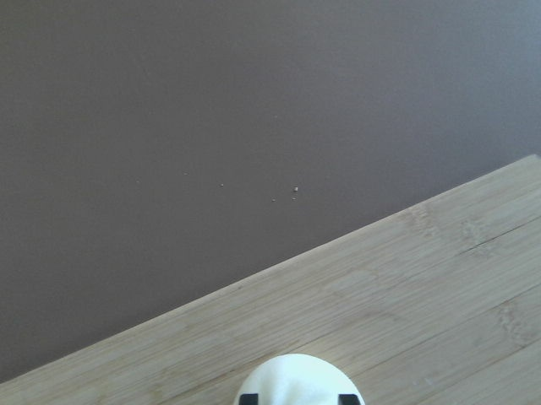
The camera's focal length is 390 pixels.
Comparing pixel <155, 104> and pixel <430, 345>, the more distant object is pixel <155, 104>.
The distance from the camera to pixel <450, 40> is 27.9 cm.
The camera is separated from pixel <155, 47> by 27.1 cm.
